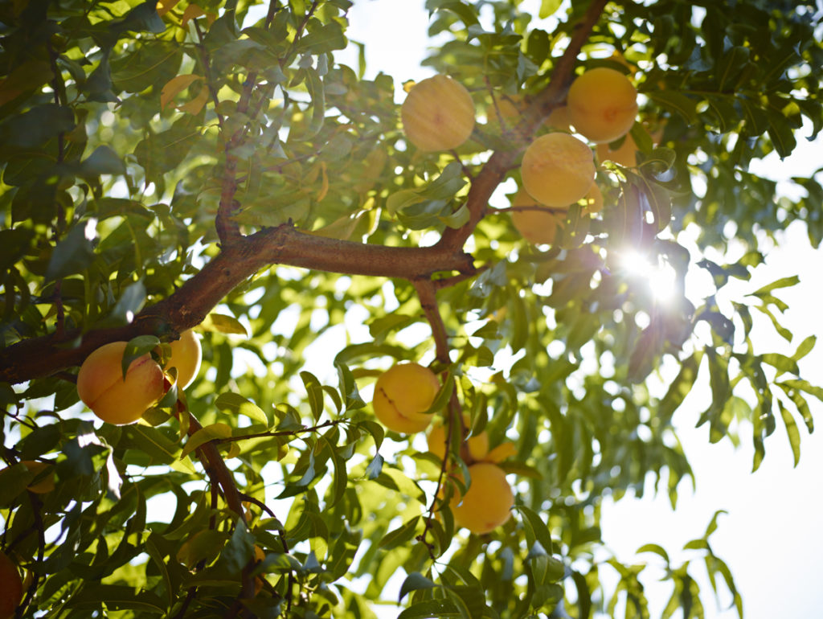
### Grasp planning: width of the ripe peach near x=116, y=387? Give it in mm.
72 millimetres wide.

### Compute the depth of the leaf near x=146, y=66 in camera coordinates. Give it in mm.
Roughly 836 millimetres.

